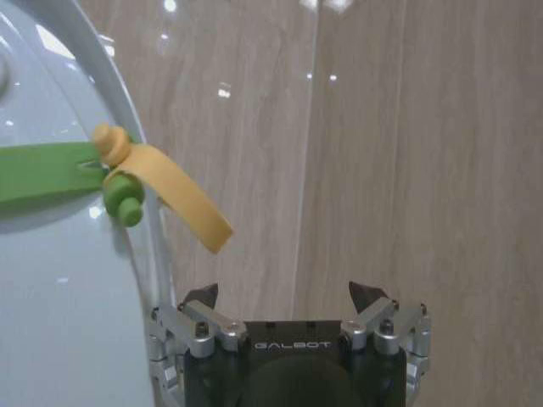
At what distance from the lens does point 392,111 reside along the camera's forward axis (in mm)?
463

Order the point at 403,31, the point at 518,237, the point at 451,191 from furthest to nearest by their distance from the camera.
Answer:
the point at 403,31, the point at 451,191, the point at 518,237

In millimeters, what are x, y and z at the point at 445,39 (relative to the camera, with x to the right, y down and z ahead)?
(241, -182, 387)

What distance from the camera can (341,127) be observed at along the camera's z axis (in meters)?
0.582

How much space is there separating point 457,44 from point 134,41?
0.521m

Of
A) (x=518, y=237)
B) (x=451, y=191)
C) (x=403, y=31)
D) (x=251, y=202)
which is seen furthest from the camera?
(x=251, y=202)

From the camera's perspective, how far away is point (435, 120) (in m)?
0.389

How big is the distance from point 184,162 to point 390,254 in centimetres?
38.3

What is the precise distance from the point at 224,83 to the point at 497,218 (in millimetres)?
474

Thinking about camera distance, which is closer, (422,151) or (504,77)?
(504,77)

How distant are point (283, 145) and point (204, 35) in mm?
230

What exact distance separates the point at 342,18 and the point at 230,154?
0.344 metres

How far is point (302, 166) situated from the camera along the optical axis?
61.4 cm

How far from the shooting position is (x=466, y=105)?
35.3 centimetres

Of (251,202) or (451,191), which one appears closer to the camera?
(451,191)

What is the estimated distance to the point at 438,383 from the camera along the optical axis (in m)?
0.352

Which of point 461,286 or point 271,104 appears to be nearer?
point 461,286

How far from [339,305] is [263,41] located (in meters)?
0.444

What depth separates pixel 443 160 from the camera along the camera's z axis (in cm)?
37.4

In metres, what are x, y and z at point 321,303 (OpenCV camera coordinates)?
(0.098, 0.144, 0.572)

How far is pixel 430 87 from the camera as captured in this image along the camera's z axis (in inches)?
15.84

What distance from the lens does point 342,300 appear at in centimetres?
53.2

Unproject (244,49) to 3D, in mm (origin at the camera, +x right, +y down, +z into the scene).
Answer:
(-62, -253, 576)
